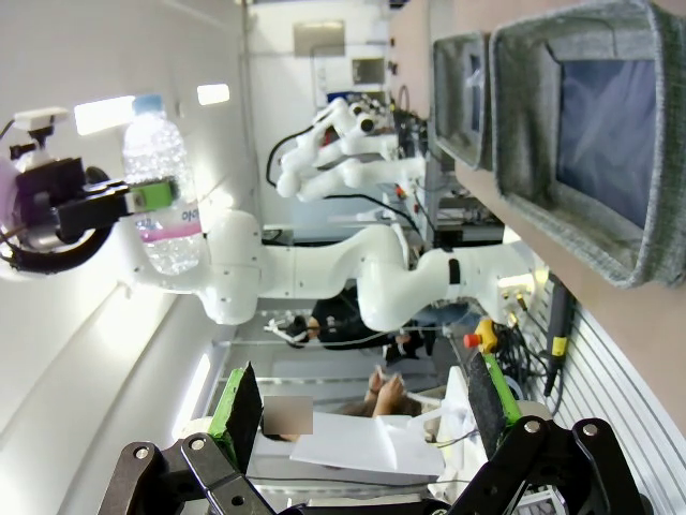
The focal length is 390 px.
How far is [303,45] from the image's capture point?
5.291m

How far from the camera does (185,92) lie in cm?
332.5

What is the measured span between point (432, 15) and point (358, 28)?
4565 millimetres

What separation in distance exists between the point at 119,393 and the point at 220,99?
356.5 cm

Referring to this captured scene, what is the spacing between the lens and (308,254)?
831mm

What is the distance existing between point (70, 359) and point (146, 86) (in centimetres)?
210.0

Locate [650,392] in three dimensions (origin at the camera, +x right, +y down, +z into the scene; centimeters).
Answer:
(44.1, 17.7, 41.3)

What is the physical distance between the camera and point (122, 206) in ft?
0.998

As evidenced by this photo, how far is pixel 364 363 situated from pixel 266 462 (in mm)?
1521

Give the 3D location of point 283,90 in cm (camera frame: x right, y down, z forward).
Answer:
(-86.9, -269.2, 551.3)

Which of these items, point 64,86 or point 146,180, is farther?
point 64,86

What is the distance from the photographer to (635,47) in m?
0.241

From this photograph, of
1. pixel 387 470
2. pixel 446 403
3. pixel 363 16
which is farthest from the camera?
pixel 363 16

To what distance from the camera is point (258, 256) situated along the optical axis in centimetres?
77.0

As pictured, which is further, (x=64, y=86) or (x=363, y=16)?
(x=363, y=16)

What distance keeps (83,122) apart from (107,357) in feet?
4.605

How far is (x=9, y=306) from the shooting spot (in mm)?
1292

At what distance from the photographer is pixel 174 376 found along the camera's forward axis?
2.873 meters

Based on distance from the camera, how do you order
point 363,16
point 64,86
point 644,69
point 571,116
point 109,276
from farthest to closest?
1. point 363,16
2. point 109,276
3. point 64,86
4. point 571,116
5. point 644,69

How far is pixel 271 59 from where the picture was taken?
5.335 meters

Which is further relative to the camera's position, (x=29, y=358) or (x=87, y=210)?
(x=29, y=358)

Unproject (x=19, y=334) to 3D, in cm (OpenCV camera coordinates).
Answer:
(-147.3, 30.3, 134.8)

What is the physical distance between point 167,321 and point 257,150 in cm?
368.7
